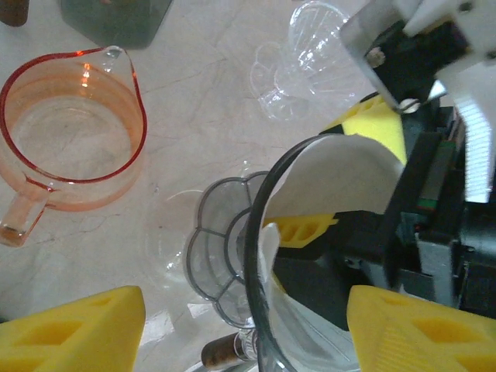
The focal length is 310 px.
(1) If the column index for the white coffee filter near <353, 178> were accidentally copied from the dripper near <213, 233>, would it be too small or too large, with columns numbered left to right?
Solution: too small
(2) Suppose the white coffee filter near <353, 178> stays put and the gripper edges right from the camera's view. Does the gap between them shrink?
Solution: yes
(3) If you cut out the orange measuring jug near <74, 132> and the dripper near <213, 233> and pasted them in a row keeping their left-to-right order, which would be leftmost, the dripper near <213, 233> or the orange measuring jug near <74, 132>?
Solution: the orange measuring jug
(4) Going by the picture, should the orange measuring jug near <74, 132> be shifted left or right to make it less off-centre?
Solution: right
